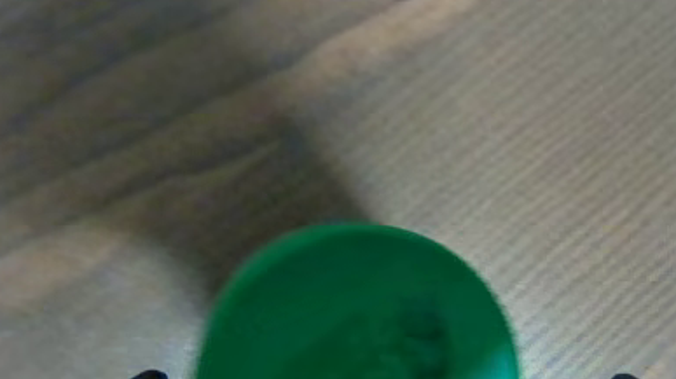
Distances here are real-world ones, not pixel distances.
The vector from the point at x=68, y=95 to the point at x=598, y=257 has a length of 19.2 cm.
The direct distance between the point at x=675, y=175 and the point at x=435, y=261 works out to 15.6 cm.
The distance between the lens and the point at x=598, y=257 is 20.5 cm.
The straight-line distance between the point at x=145, y=27 and the point at x=301, y=217 is 8.0 cm.
The camera depth at the point at x=463, y=0 is 20.7 cm.
Of the point at x=435, y=261 and the point at x=68, y=95, the shallower in depth is the point at x=435, y=261.
The camera sees the point at x=301, y=217 at a depth of 19.3 cm.
The distance between the lens and the point at x=145, y=27 is 19.2 cm.
